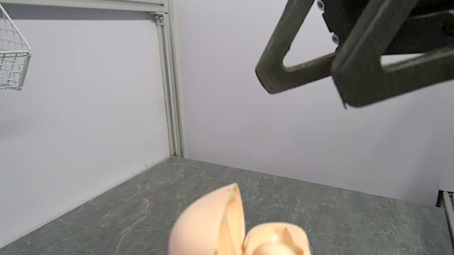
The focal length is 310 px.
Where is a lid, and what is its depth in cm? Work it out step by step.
Pixel: (201, 249)
Opposite edges: (169, 240), (243, 253)
Apparent size = sqrt((243 - 169)^2 + (253 - 240)^2) = 75 px
Physical size: about 1.9 cm
Distance = focal length * physical size / apparent size = 310 * 1.9 / 75 = 7.9 cm
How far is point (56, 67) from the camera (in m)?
0.60
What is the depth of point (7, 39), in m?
0.51
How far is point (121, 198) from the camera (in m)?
0.67
